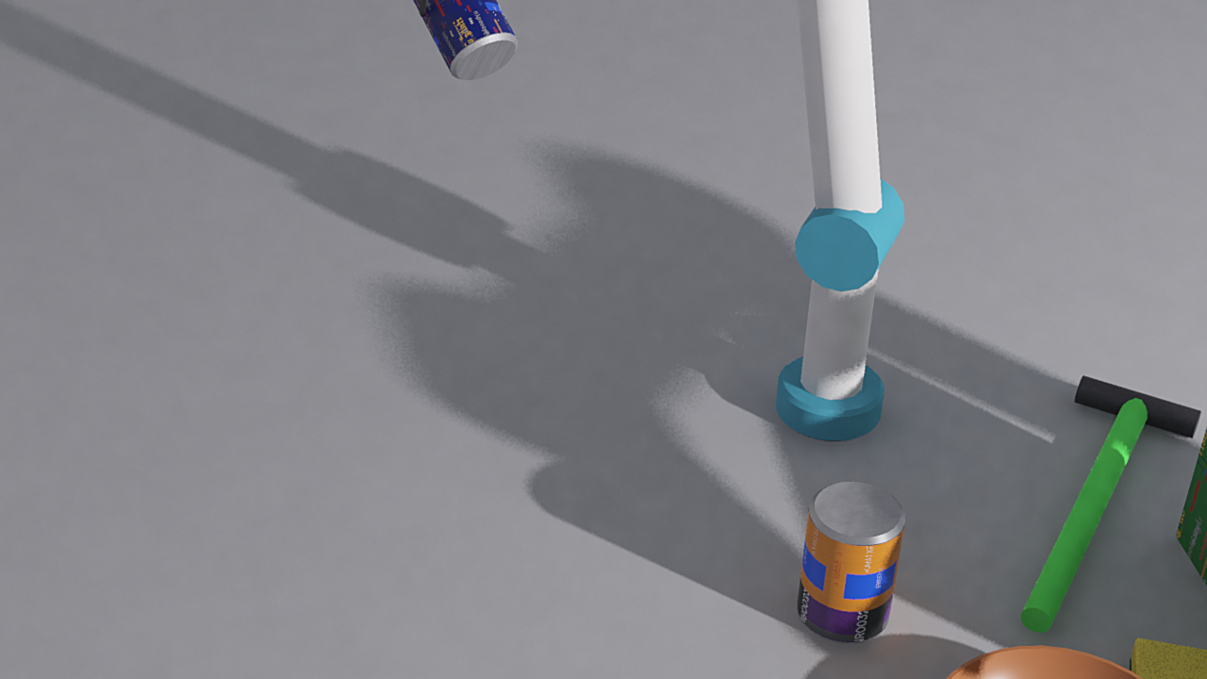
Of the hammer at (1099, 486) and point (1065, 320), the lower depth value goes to the hammer at (1099, 486).
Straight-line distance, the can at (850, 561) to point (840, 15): 0.43 m.
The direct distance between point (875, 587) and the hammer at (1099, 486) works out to 0.28 m.
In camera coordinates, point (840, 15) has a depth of 1.36 m.
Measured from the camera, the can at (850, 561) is 1.30 m away.
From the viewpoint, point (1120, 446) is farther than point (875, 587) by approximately 0.21 m.
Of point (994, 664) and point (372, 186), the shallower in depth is point (994, 664).
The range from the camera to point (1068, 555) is 1.41 m.
